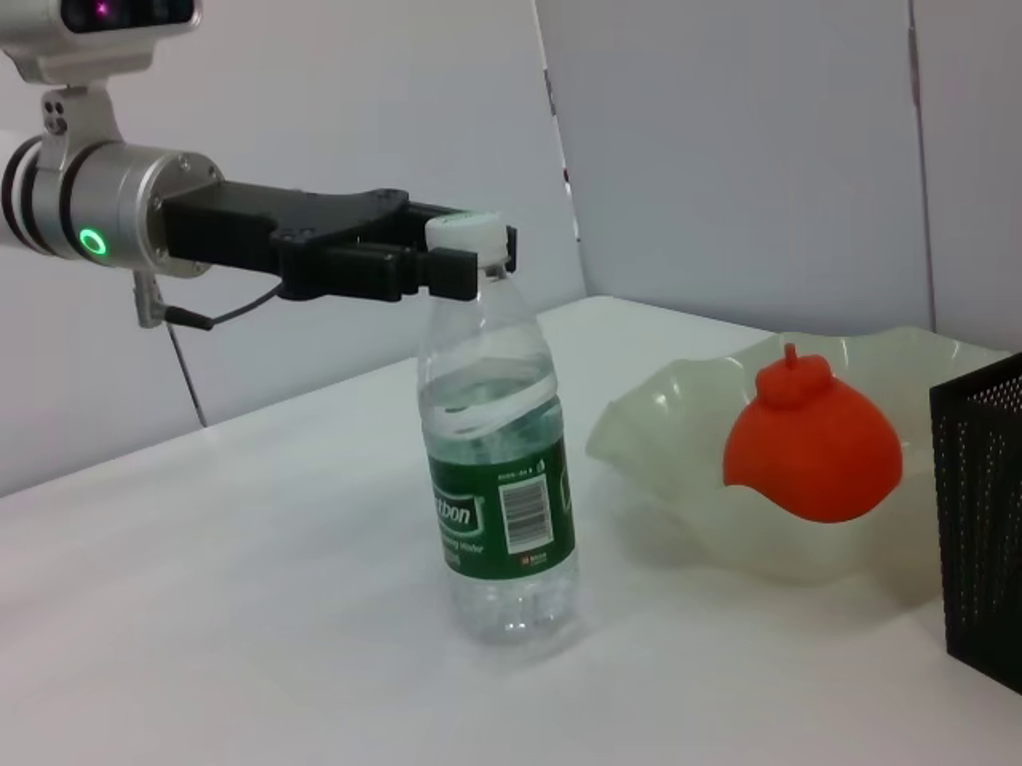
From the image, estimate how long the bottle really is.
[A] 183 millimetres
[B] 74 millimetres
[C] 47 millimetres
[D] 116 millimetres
A
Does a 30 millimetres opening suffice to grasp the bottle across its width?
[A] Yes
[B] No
B
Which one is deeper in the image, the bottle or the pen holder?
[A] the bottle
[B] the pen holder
A
